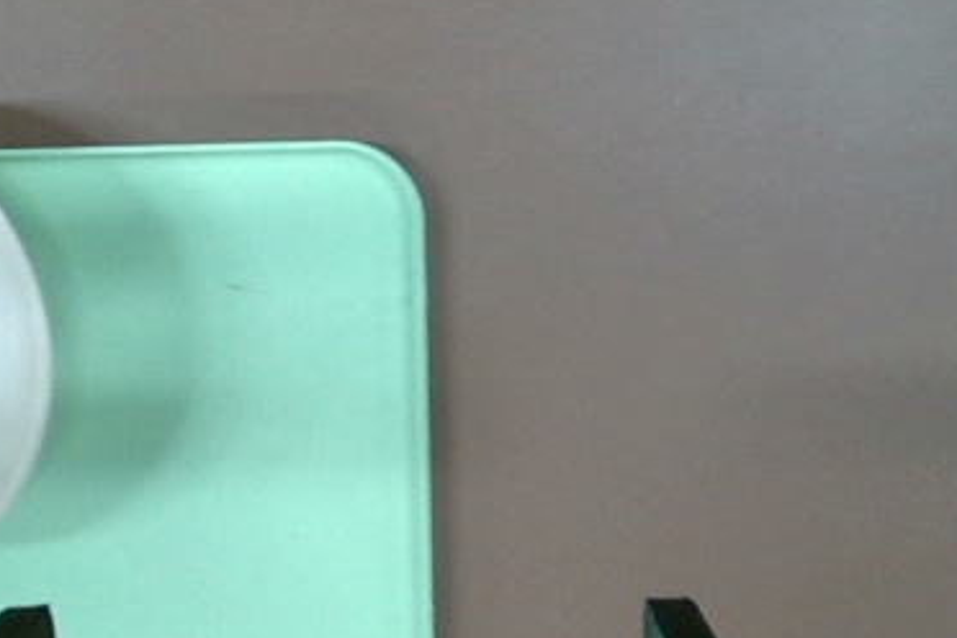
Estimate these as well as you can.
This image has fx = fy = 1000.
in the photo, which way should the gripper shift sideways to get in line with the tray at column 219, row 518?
Left.
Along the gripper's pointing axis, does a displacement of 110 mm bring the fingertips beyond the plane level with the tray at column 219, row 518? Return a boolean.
False
